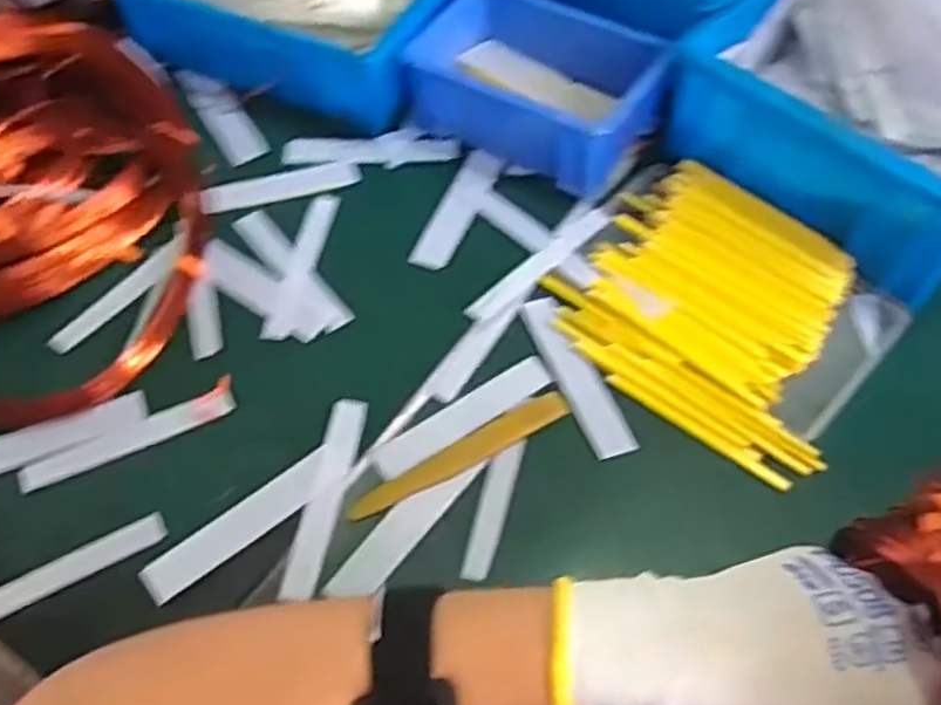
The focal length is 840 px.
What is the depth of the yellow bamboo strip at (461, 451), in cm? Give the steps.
Edges: (348, 516), (564, 399)
True size ~ 12.9 cm
Size in the image = sqrt((564 - 348)**2 + (516 - 399)**2) = 246 px
Depth = focal length * true size / size in the image = 840 * 12.9 / 246 = 44.0 cm
